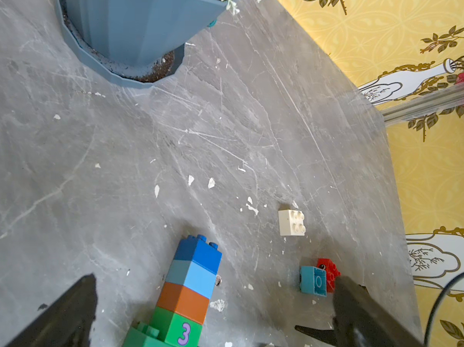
If the camera swivels sideways, in which direction, right or left, is the teal brick at (313, 281) lost before it is ever centred? left
To find the white brick at (290, 221) in the image after spotting the green square at (179, 331), should I look right or left? right
If a robot correctly reported which side of the orange-brown square at (185, 302) the white brick at (290, 221) is on, what did it report, left or right? right
Trading the positions of the light blue square at (194, 275) and the teal brick at (313, 281), which of them, the teal brick at (313, 281) or the light blue square at (194, 275), moves to the left? the teal brick
If depth keying removed only the more distant of the light blue square at (194, 275) and the teal brick at (313, 281), would the teal brick at (313, 281) stay in the picture? no
If the camera may only move in a straight line, which of the white brick at (290, 221) or the green square at (179, 331) is the shorter trip to bump? the green square
